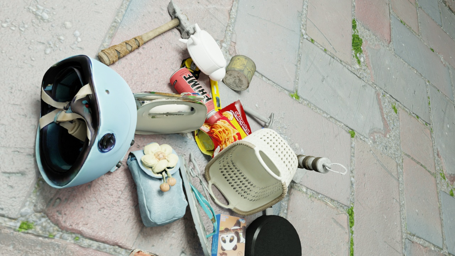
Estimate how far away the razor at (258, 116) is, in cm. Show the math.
Edge pixels: (243, 108), (273, 115)
Physical size parallel to the image plane ≈ 10.3 cm
Apparent size = √((273 - 243)² + (115 - 108)²) = 31 px
Focal length ≈ 330 px
Depth = focal length · physical size / apparent size = 330 · 10.3 / 31 = 109.6 cm
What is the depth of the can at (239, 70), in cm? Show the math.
Edge pixels: (246, 56), (232, 89)
Physical size parallel to the image plane ≈ 11.5 cm
Apparent size = √((246 - 232)² + (89 - 56)²) = 36 px
Depth = focal length · physical size / apparent size = 330 · 11.5 / 36 = 105.4 cm
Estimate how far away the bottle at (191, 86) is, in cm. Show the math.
Edge pixels: (175, 71), (216, 121)
Physical size parallel to the image plane ≈ 18.2 cm
Apparent size = √((216 - 175)² + (121 - 71)²) = 65 px
Depth = focal length · physical size / apparent size = 330 · 18.2 / 65 = 92.4 cm
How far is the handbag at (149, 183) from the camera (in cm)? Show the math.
Edge pixels: (142, 150), (157, 226)
Physical size parallel to the image plane ≈ 18.4 cm
Apparent size = √((157 - 142)² + (226 - 150)²) = 77 px
Depth = focal length · physical size / apparent size = 330 · 18.4 / 77 = 78.9 cm
